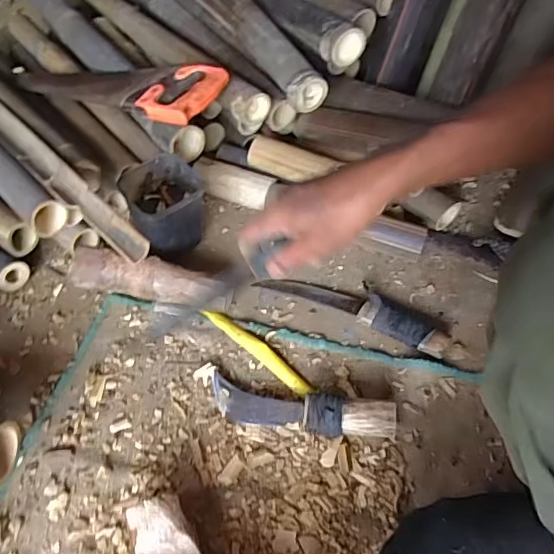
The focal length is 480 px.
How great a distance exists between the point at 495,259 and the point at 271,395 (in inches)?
15.98

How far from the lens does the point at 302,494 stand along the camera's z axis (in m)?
0.569

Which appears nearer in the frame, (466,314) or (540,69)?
(540,69)

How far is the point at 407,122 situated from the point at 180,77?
0.353m

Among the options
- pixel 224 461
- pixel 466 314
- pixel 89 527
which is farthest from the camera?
pixel 466 314

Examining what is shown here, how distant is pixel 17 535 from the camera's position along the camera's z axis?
0.511 metres

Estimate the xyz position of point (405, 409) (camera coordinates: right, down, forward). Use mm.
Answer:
(161, 176, 647)

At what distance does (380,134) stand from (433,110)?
8.6 centimetres

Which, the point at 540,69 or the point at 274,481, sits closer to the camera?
the point at 540,69

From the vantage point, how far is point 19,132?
0.758 m

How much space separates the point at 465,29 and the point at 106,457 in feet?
2.555

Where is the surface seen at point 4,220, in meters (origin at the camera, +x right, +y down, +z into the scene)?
(-0.404, -0.082, 0.675)

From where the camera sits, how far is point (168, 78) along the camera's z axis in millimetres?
780

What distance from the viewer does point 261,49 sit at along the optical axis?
0.751 meters

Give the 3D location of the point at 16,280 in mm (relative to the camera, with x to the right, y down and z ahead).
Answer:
(-417, 8, 723)

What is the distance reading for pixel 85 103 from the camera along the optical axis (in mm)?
831

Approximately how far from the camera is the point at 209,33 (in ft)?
3.048

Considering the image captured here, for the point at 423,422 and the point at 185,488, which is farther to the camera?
the point at 423,422

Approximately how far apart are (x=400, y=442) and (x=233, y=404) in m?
0.216

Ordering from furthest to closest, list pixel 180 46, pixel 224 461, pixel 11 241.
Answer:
pixel 180 46 → pixel 11 241 → pixel 224 461

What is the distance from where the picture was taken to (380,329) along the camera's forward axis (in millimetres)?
714

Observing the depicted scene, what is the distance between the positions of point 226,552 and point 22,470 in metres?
0.272

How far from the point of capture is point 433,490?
1.935ft
